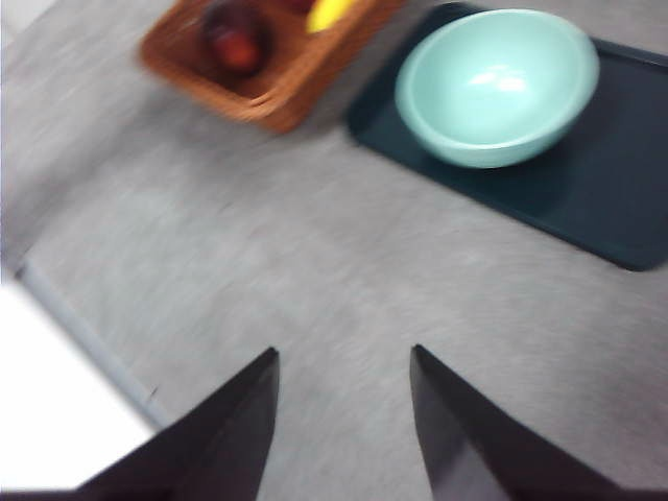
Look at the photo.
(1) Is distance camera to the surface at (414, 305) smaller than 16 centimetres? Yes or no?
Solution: No
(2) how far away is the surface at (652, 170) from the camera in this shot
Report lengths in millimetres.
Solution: About 314 millimetres
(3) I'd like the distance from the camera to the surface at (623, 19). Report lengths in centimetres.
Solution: About 37.8 centimetres
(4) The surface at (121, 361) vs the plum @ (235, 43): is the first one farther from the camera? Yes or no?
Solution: No
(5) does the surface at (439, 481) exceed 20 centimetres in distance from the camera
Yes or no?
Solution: No
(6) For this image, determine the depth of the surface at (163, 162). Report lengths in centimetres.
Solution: About 45.8 centimetres
